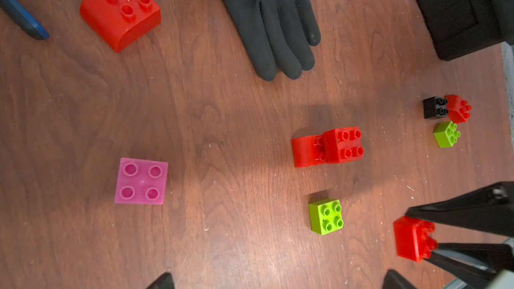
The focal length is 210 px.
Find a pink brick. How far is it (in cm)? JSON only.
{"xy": [141, 181], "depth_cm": 16.3}
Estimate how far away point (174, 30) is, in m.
0.20
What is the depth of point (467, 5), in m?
0.34
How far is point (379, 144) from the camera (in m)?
0.32
